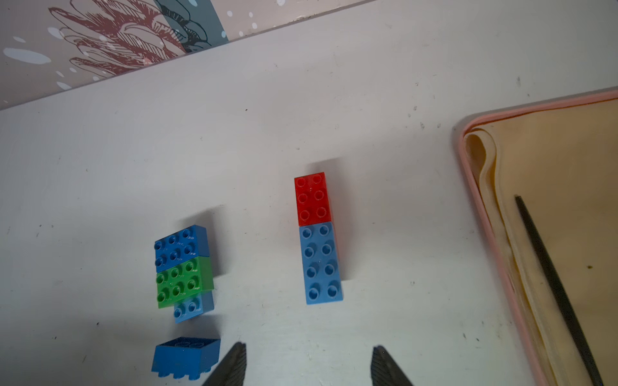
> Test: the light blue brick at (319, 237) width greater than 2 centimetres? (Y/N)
Y
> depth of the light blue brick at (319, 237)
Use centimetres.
19.8 centimetres
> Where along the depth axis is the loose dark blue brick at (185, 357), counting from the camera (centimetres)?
19.6 centimetres
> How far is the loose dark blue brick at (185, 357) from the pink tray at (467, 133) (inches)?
13.3 inches
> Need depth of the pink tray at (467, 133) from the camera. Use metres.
0.221 metres
